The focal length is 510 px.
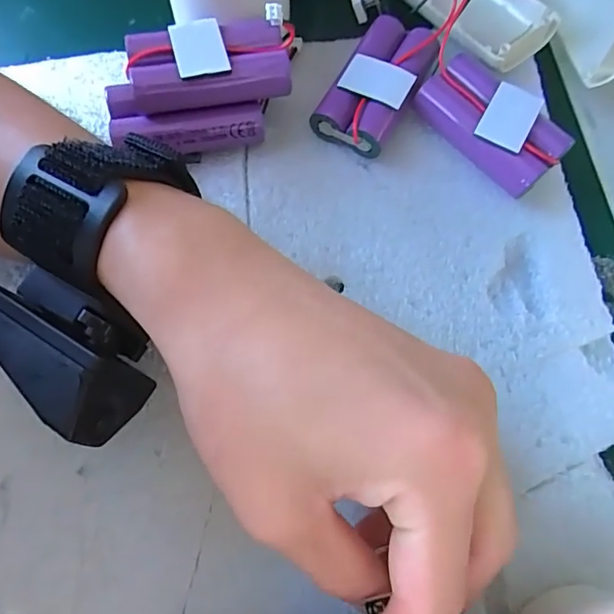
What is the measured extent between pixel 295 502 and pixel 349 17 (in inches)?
9.21

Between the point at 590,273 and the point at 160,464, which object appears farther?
the point at 590,273

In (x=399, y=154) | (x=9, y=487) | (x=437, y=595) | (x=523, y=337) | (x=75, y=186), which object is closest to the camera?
(x=437, y=595)

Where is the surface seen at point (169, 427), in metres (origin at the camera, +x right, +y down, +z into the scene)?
(-0.052, 0.045, 0.192)

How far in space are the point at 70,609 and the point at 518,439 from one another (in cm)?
17.0

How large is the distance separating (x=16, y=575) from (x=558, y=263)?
241mm

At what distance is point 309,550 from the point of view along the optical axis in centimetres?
12.9

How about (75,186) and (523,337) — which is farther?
(523,337)

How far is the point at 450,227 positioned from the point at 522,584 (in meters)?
0.141

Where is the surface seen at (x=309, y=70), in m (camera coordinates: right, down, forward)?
(0.001, -0.118, 0.254)

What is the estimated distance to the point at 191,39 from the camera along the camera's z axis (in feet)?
0.692

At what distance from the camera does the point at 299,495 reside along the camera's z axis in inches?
4.85

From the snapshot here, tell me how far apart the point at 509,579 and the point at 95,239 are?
17.8cm

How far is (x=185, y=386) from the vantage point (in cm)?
12.9

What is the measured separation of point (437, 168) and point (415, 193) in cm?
1.7

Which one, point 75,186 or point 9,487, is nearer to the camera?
point 75,186

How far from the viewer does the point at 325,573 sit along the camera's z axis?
13.6 cm

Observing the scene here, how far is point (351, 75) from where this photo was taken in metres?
0.230

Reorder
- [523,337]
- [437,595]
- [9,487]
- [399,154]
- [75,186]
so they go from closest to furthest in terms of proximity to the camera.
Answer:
[437,595] < [75,186] < [9,487] < [523,337] < [399,154]

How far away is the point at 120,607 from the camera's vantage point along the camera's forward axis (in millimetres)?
173

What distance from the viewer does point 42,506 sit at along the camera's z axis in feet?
0.600

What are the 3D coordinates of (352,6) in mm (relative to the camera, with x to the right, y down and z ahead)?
(22, -147, 248)

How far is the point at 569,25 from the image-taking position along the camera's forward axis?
0.866 feet
